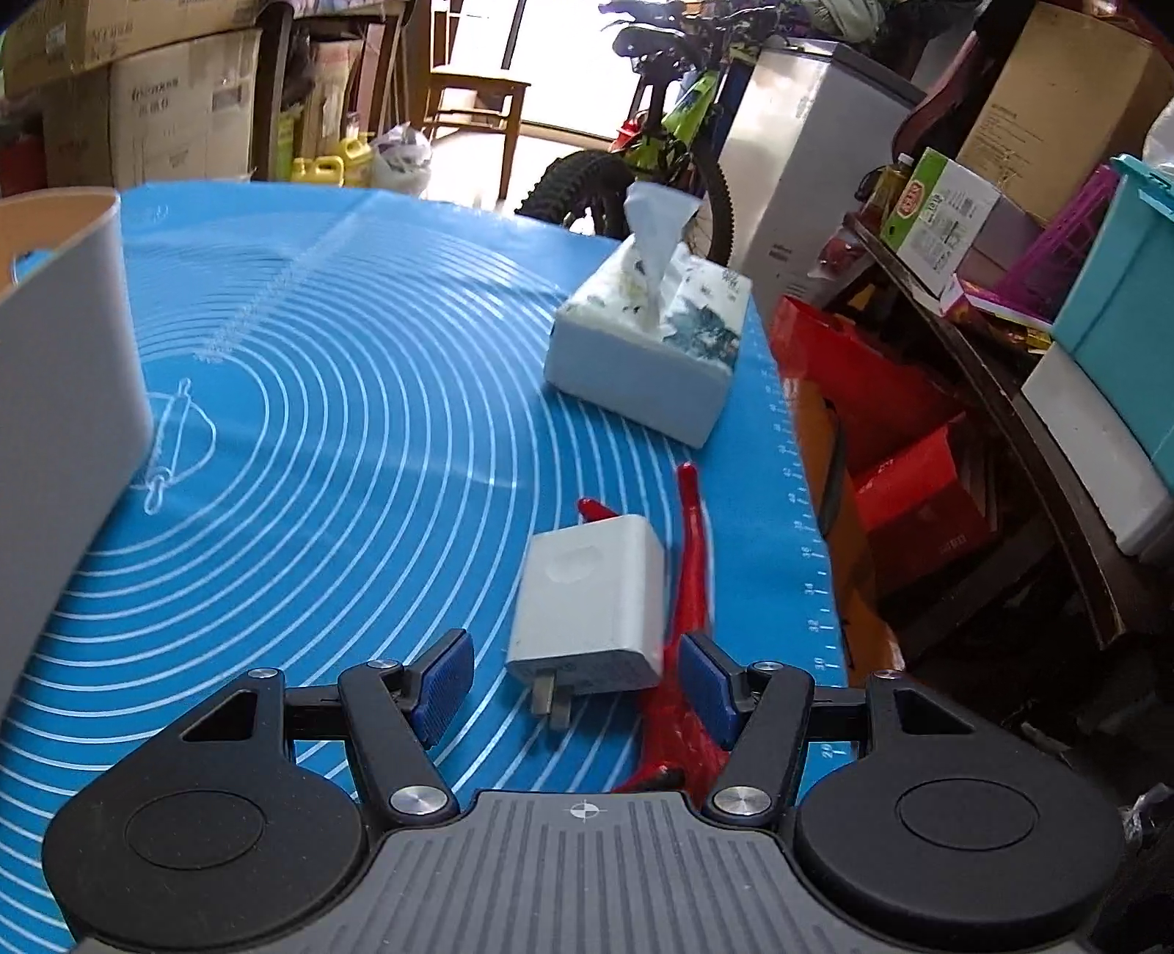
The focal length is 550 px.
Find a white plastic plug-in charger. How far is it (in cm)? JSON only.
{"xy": [588, 606], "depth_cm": 16.0}
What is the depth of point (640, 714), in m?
0.180
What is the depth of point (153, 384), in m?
0.214
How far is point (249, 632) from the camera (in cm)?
16.0
